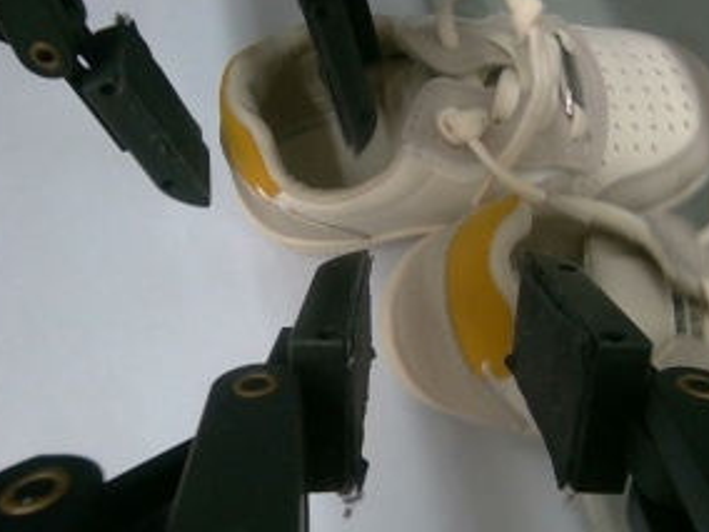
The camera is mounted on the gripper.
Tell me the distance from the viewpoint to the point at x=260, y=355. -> 7.7 in
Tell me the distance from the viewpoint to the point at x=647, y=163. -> 6.0 in
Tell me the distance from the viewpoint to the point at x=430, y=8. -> 9.0 in
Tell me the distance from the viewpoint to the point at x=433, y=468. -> 7.3 in
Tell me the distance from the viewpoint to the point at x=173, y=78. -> 8.8 in
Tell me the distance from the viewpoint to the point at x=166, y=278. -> 8.0 in
